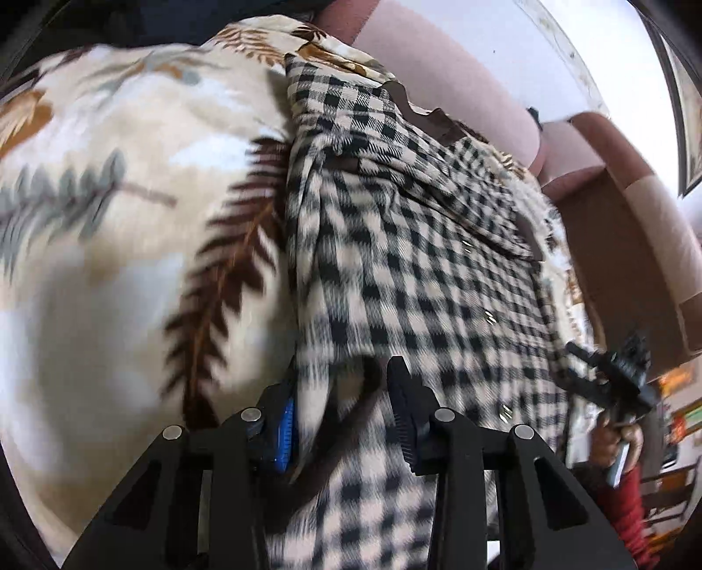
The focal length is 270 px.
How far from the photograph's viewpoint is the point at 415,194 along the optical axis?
0.744 feet

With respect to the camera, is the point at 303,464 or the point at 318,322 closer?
the point at 303,464

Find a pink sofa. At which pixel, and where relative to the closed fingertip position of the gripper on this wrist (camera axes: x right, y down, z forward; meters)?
(443, 83), offset (0.221, -0.527, 0.330)

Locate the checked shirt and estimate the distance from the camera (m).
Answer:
(417, 272), 0.195 m

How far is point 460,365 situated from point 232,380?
148 mm

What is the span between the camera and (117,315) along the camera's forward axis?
0.268 ft

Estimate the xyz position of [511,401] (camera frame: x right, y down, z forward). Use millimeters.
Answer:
(144, 96, 194)

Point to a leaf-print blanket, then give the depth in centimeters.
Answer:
(131, 210), 9.7 centimeters

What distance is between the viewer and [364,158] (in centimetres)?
18.2

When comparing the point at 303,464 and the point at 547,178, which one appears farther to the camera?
the point at 547,178

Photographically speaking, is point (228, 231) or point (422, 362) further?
point (422, 362)

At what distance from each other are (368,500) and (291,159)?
20.5cm

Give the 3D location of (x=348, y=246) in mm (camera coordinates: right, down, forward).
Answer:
(-1, -26, 145)

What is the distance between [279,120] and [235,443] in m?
0.24

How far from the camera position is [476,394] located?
0.560 feet

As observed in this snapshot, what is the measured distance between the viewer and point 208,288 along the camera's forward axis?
0.11 m

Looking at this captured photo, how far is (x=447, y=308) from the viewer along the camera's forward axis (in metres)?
0.20

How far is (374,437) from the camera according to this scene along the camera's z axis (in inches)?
4.70

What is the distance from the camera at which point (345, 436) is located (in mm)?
109

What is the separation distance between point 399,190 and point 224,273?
165mm
